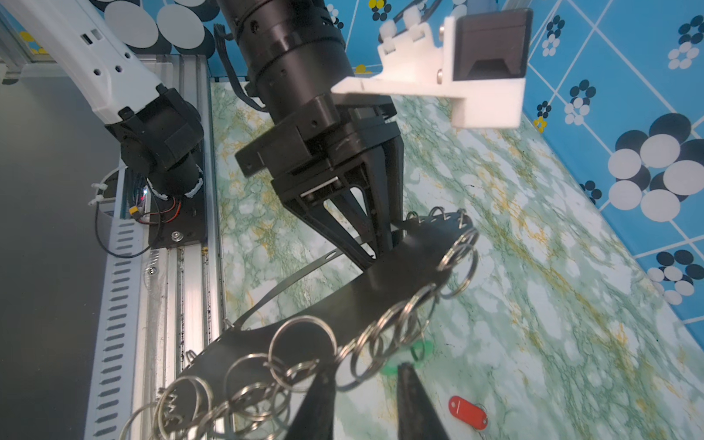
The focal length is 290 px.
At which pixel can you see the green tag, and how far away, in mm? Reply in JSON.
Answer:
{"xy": [420, 348], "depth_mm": 398}

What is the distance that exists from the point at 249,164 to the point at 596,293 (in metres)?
0.58

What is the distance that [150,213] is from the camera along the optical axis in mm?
428

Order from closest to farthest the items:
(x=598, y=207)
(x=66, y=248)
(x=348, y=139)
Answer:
(x=348, y=139), (x=66, y=248), (x=598, y=207)

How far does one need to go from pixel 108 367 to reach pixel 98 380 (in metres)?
0.01

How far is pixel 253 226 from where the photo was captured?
45.2 centimetres

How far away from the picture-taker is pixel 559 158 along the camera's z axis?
0.64m

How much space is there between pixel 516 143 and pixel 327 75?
62.1 cm

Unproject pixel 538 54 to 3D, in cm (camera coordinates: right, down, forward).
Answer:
(45.4, -38.0, 68.4)

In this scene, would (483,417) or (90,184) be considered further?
(90,184)

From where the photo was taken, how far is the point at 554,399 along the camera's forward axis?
390 mm

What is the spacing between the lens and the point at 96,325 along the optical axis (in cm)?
36.2

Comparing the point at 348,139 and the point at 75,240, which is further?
the point at 75,240

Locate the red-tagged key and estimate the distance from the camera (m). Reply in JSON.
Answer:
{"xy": [468, 412], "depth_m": 0.363}

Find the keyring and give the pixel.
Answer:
[358,306]

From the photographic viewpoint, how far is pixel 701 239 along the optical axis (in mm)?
463

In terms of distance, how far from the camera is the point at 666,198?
0.50 m

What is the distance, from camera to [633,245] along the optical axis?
55.6 centimetres

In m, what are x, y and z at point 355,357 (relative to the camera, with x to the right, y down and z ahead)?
(0.002, 0.042, 0.097)

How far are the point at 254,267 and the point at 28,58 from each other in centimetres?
55.3
